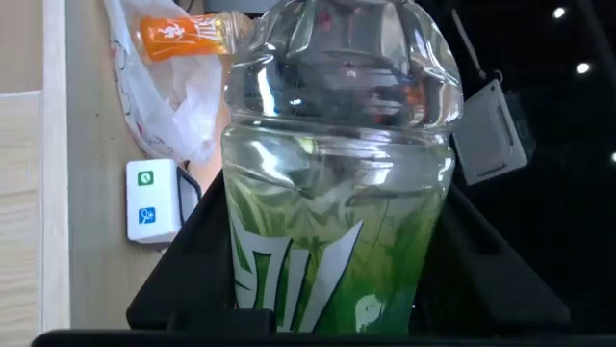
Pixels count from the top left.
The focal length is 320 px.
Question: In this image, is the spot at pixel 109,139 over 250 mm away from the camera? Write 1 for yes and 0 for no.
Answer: 1

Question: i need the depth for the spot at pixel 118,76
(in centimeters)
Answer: 35.3

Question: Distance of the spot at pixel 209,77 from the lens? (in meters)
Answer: 0.658

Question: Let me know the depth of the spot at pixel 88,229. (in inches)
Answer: 10.0

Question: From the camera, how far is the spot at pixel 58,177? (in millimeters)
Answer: 231

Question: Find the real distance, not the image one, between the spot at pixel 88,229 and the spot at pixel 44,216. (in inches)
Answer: 1.8

